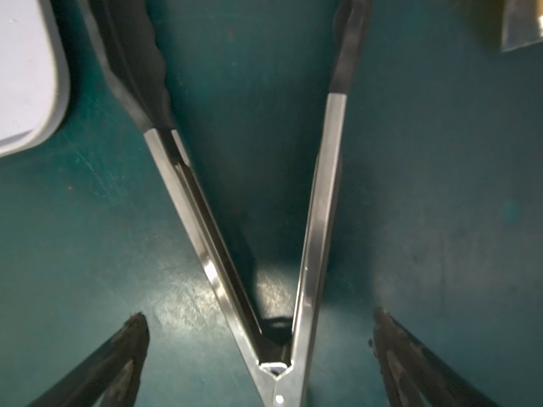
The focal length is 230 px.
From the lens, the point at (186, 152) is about 12 cm away.
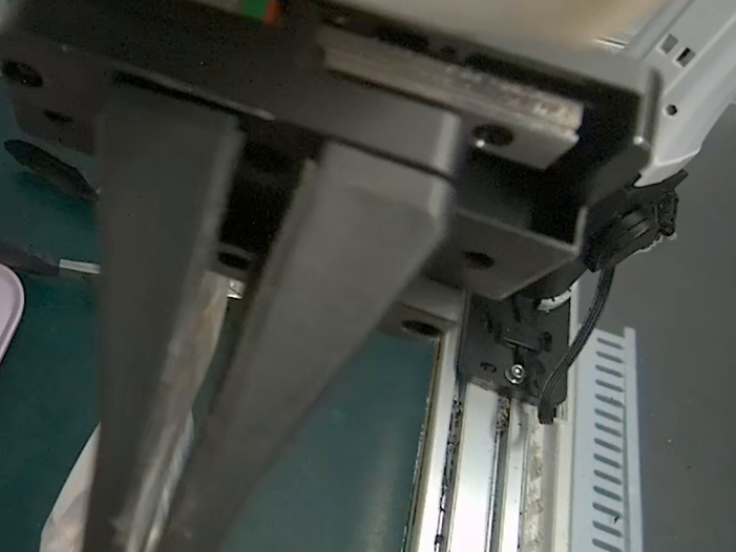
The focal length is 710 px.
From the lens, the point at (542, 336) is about 58 cm away.
